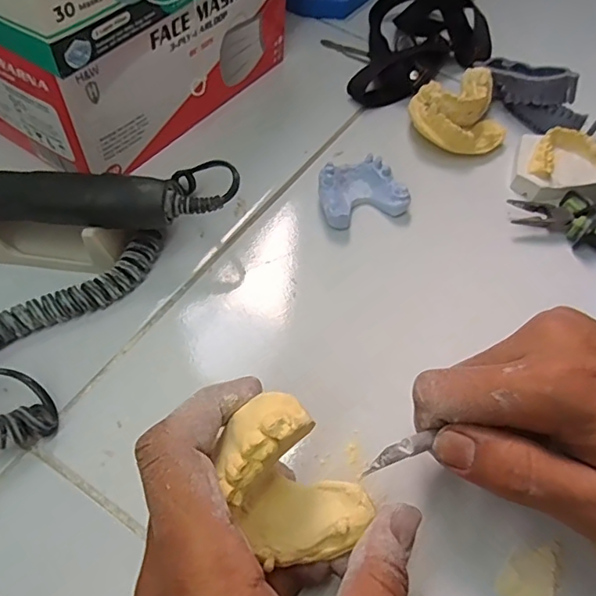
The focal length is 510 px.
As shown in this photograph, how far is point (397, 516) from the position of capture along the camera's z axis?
0.194 meters

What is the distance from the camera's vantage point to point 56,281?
0.291 m

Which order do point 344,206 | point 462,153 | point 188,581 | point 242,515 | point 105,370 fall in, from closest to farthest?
point 188,581 < point 242,515 < point 105,370 < point 344,206 < point 462,153

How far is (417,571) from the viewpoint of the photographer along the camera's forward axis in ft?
0.730

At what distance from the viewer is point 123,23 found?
0.856 feet

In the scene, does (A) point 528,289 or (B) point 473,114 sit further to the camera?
(B) point 473,114

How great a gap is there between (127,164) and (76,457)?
0.188 m

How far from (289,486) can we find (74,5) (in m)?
0.232

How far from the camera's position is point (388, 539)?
0.610 ft

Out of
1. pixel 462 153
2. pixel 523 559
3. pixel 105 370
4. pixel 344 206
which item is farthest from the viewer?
pixel 462 153

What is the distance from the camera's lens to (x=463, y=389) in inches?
7.85

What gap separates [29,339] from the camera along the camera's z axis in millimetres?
269

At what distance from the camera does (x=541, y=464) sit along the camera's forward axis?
0.609 ft

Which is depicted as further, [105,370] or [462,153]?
[462,153]

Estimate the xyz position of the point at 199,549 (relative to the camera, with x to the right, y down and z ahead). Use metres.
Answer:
(-0.030, 0.076, 0.153)

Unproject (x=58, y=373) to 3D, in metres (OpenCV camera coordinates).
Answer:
(-0.122, 0.038, 0.260)

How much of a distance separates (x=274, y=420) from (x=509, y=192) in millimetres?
263

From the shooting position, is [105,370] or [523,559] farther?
[105,370]

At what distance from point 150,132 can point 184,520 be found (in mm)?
262

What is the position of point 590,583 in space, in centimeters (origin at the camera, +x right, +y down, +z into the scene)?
(13.0, 12.7, 22.1)

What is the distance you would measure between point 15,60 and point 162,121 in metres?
0.095

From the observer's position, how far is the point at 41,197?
0.875 ft

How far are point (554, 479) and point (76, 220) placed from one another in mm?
255
